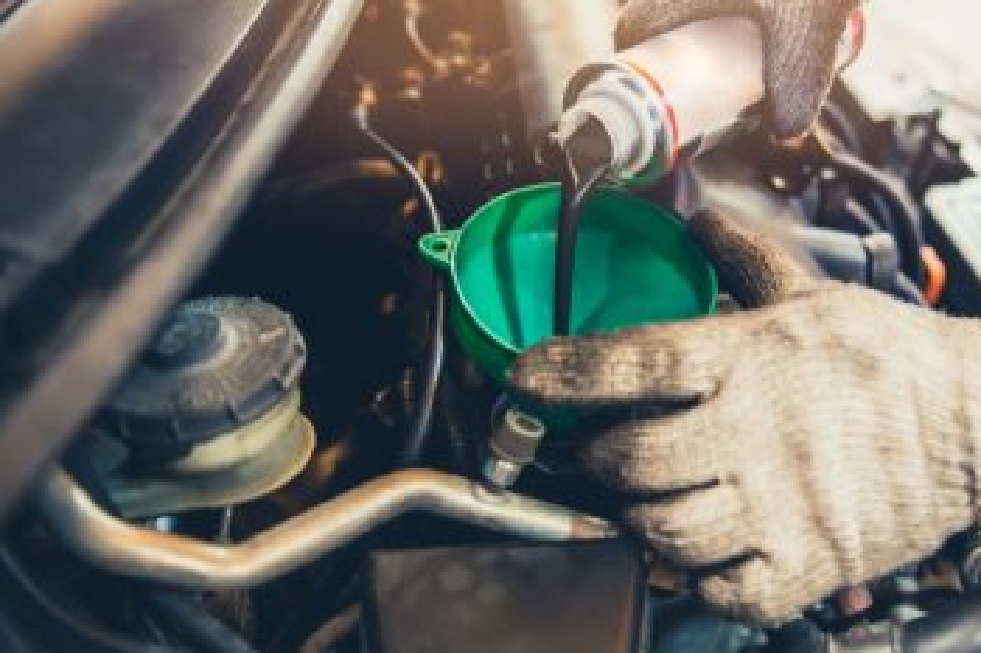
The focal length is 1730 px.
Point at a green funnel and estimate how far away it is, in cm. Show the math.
Position in the image: (606, 270)
Endpoints: (433, 264), (707, 262)
Size in pixels = √((707 − 433)² + (264 − 262)²) = 274 px
Actual size ≈ 11.1 cm
Depth = focal length × actual size / size in pixels = 1730 × 11.1 / 274 = 70.1 cm
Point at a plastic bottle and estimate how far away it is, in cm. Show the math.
Position in the image: (674, 96)
Endpoints: (561, 144), (859, 15)
Size in pixels = √((859 − 561)² + (144 − 15)²) = 325 px
Actual size ≈ 13.6 cm
Depth = focal length × actual size / size in pixels = 1730 × 13.6 / 325 = 72.4 cm
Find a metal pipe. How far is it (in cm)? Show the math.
Position in the image: (298, 531)
Endpoints: (63, 542), (612, 525)
Size in pixels = √((612 − 63)² + (542 − 525)²) = 549 px
Actual size ≈ 18.2 cm
Depth = focal length × actual size / size in pixels = 1730 × 18.2 / 549 = 57.4 cm
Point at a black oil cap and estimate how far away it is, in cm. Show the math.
Position in the image: (208, 374)
Endpoints: (116, 430), (292, 323)
Size in pixels = √((292 − 116)² + (430 − 323)²) = 206 px
Actual size ≈ 7.0 cm
Depth = focal length × actual size / size in pixels = 1730 × 7.0 / 206 = 58.8 cm
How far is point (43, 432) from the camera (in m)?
0.50
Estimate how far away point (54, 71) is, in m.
0.58
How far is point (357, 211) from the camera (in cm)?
79.8
